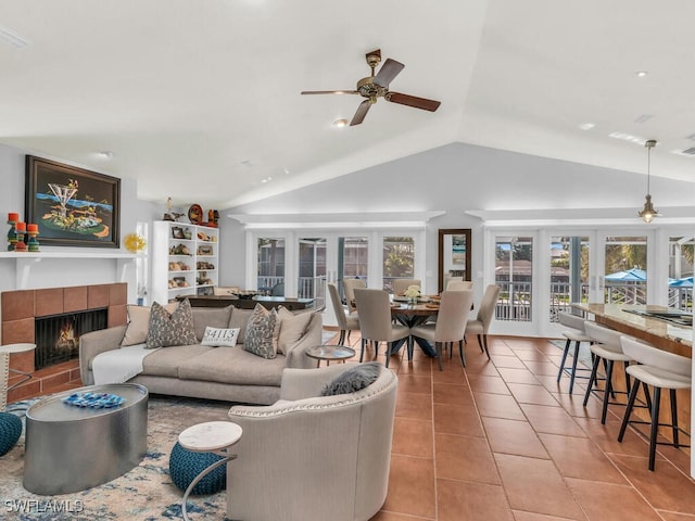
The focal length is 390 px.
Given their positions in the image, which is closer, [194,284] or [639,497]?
[639,497]

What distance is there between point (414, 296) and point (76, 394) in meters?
3.89

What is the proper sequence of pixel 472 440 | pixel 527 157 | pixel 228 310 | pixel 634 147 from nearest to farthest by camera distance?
pixel 472 440 < pixel 228 310 < pixel 634 147 < pixel 527 157

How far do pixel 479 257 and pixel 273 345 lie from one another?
448cm

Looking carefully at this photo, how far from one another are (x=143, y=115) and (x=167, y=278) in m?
3.50

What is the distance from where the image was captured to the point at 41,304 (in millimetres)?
3994

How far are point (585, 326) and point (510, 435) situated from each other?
4.61 ft

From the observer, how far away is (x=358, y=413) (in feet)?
5.89

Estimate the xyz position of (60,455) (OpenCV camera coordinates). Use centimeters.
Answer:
(-162, 110, 217)

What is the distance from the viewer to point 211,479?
215cm

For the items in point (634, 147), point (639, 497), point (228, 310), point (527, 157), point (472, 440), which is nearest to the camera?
point (639, 497)

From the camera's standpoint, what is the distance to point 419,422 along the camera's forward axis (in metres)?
3.15

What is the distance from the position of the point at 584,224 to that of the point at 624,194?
2.56ft

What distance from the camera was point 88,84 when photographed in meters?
2.94

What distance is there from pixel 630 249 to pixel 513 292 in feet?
6.34

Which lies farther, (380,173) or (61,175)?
(380,173)

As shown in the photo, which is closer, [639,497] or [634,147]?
[639,497]

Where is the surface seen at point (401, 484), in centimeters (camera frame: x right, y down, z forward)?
(32, 134, 229)

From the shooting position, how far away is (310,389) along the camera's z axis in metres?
2.61

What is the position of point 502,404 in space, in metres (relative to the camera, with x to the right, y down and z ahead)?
(1.43, 1.33, 3.57)

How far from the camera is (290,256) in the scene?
7.62 m

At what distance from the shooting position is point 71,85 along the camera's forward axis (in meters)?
2.91

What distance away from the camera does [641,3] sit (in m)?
2.44
